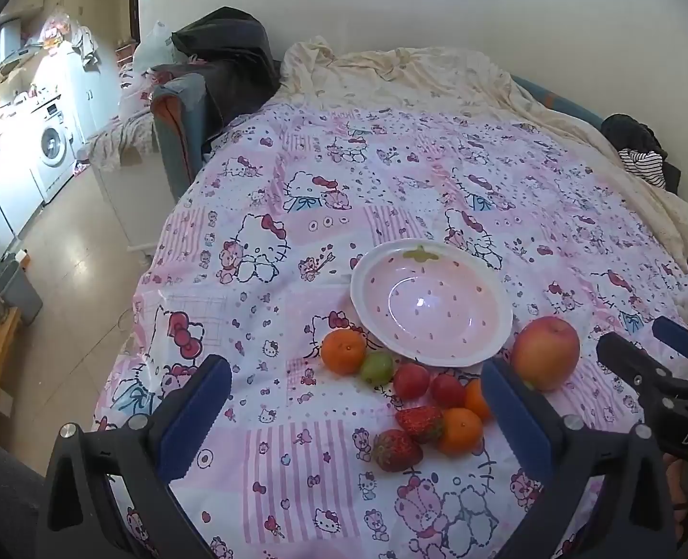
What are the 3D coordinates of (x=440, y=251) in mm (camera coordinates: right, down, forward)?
(135, -40, 394)

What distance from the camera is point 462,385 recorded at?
246 millimetres

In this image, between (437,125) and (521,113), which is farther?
(521,113)

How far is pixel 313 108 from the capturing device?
0.861m

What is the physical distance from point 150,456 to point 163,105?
1.903 feet

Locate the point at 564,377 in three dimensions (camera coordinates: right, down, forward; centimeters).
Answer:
(22.7, 10.4, 23.1)

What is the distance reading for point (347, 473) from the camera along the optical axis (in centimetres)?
18.9

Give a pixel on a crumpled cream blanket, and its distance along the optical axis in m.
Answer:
[425,78], 1.162 m

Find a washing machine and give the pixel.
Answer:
(54, 147)

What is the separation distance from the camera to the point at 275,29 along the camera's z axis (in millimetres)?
1078

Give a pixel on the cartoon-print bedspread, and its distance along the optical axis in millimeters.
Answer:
(305, 217), 422 millimeters

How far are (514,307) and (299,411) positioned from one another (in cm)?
28.4

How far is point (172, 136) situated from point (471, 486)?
68.9 cm

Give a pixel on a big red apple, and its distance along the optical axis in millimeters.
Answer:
(547,353), 234 millimeters

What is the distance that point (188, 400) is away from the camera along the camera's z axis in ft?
0.249

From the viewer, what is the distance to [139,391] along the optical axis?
0.205 m

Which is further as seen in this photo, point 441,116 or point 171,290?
point 441,116

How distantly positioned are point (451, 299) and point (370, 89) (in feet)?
3.567

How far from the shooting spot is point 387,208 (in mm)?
445

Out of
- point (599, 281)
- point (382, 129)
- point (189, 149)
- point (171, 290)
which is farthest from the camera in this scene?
point (382, 129)

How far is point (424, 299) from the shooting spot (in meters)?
0.355

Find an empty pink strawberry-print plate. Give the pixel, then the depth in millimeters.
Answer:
(432,303), 351 millimeters
